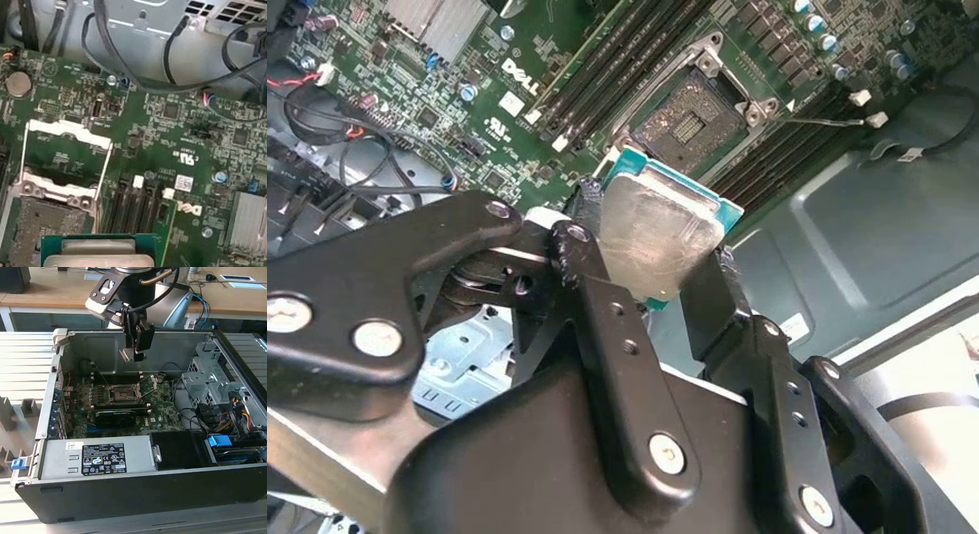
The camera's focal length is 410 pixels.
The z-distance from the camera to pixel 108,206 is 12.6 in.
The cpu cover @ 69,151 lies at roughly 12.6 in from the camera.
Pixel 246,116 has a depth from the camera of 13.3 in.
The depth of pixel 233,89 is 13.8 in.
